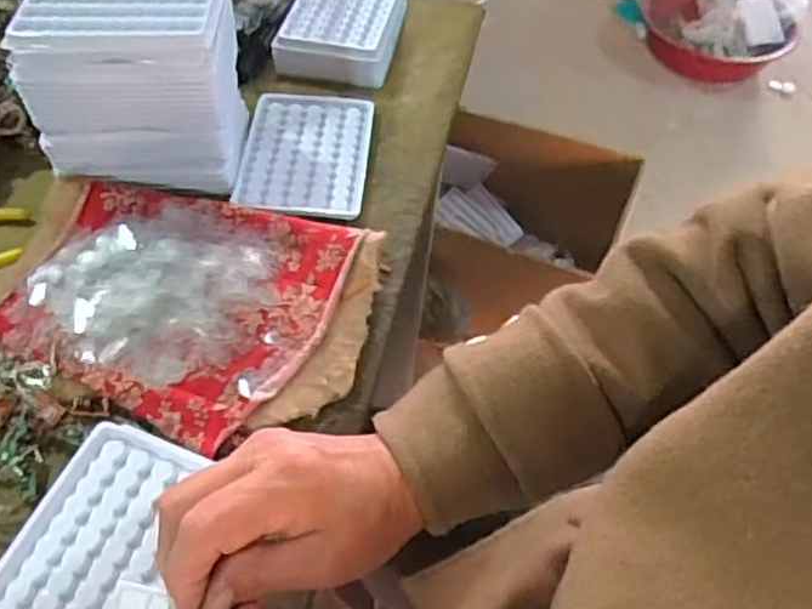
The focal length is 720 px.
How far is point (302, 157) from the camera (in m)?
0.549
